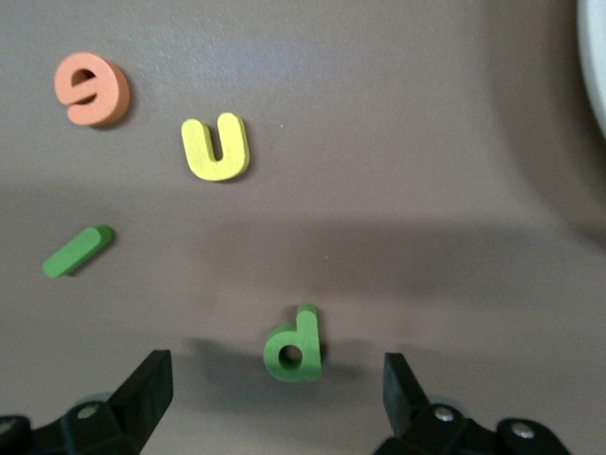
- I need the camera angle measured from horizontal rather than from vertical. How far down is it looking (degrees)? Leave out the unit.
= 78
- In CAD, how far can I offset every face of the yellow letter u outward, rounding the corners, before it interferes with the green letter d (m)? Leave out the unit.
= 0.059
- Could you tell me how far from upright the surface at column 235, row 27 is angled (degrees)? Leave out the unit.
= 90
